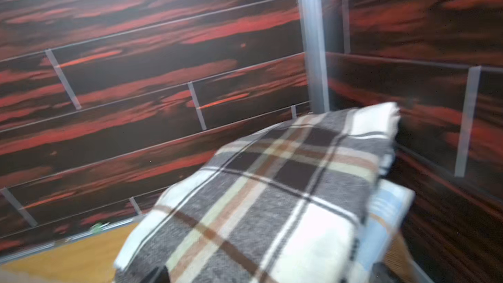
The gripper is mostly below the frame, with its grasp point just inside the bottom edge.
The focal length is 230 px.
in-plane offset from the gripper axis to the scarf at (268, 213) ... 0.7 cm to the right; 7.0 cm down
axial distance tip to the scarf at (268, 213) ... 11.5 cm
